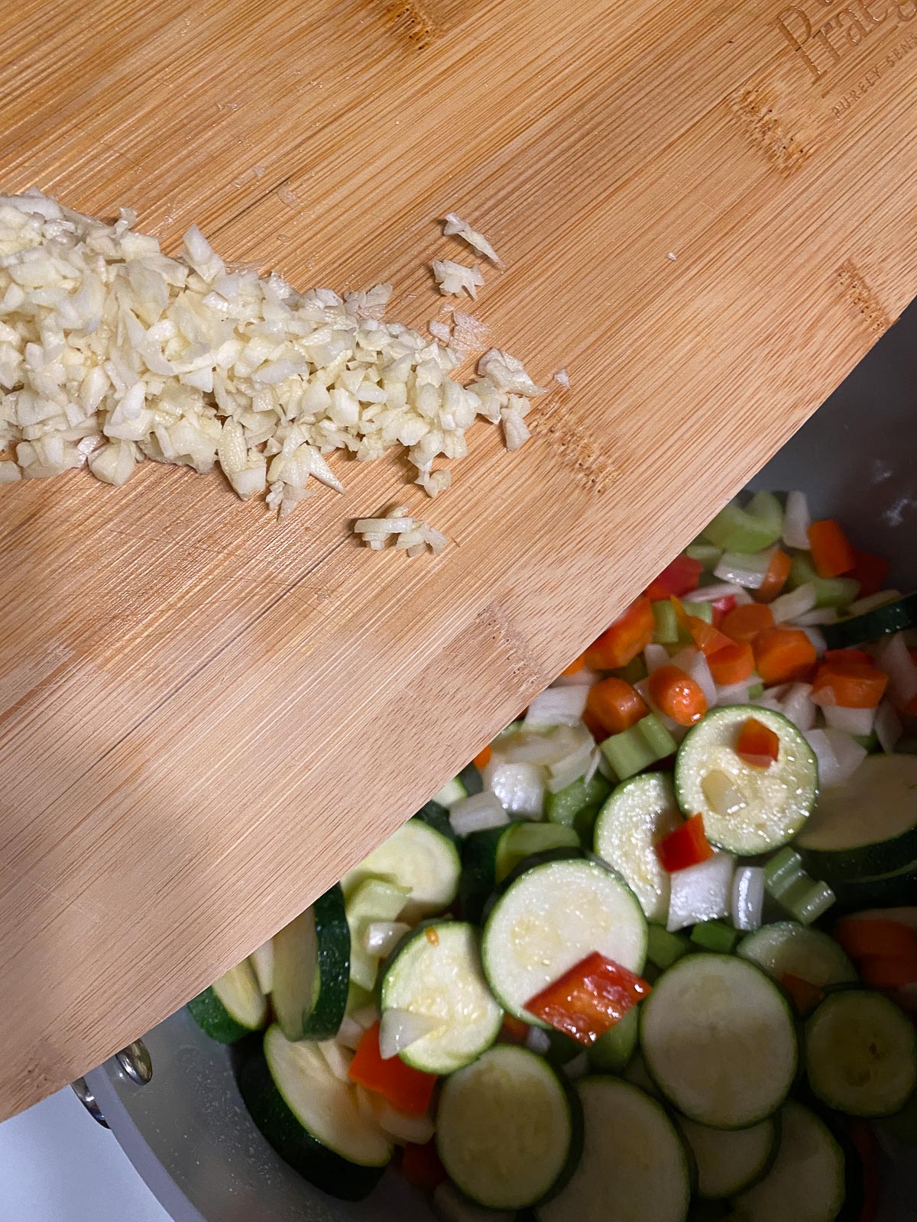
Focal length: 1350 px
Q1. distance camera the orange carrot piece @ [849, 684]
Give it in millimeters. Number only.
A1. 401

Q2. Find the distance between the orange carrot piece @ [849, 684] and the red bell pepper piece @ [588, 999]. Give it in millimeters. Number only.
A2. 122

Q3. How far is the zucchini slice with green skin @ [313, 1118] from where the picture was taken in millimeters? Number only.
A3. 345

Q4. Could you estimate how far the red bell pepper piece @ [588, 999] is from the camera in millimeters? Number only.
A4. 362

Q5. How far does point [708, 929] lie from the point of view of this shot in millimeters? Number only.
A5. 382

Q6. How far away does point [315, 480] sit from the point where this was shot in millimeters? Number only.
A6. 305

